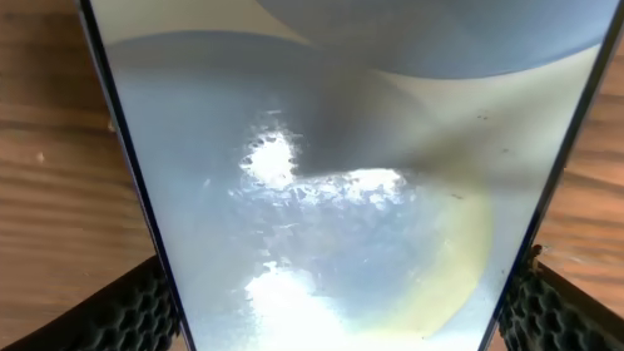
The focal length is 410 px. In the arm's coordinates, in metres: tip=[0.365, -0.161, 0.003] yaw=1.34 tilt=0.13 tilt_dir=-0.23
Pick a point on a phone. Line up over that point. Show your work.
Phone: at (352, 57)
Going straight down, the gripper lands at: (320, 277)
Error right in the picture ≈ 0.005 m
Error up in the picture ≈ 0.058 m
Picture right, in the arm's axes = (cos(yaw), sin(yaw)) = (cos(1.34), sin(1.34)) = (0.229, 0.973)
Picture up, in the arm's axes = (-sin(yaw), cos(yaw)) = (-0.973, 0.229)
Move = error right × picture right + error up × picture up = 0.005 × (0.229, 0.973) + 0.058 × (-0.973, 0.229) = (-0.055, 0.018) m
New position = tip + move = (0.365, -0.161) + (-0.055, 0.018) = (0.310, -0.143) m
Distance to move = √((-0.055)² + 0.018²) = 0.058 m
Already lined up (within 0.02 m)? 0.058 ≥ 0.02, so no
